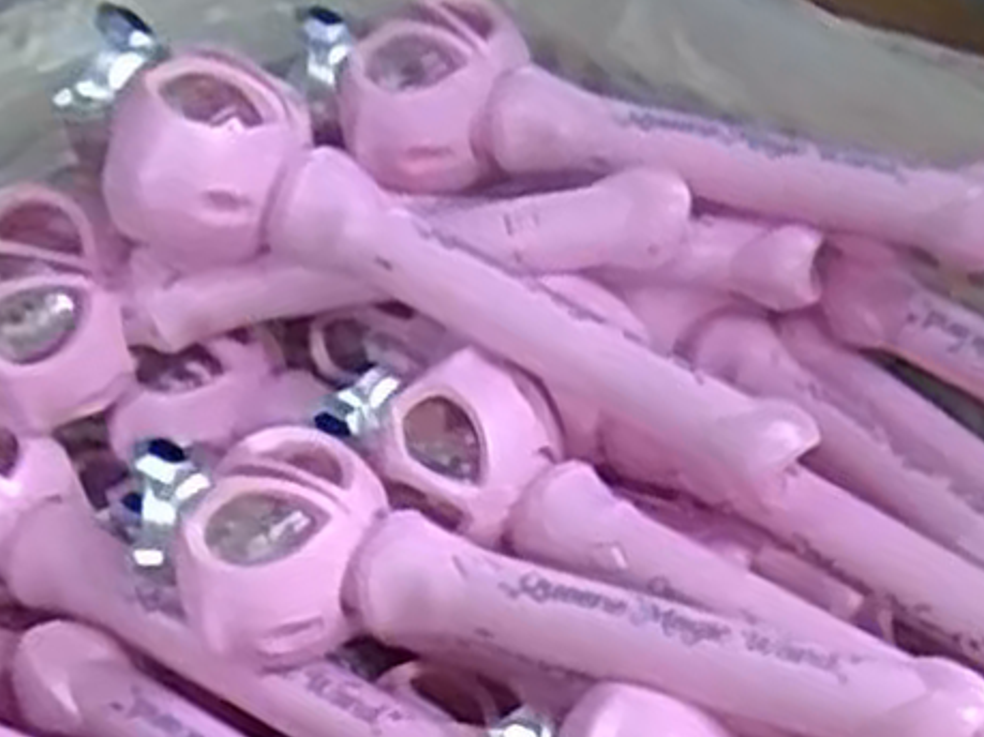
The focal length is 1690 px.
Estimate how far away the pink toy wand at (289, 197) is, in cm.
74.6
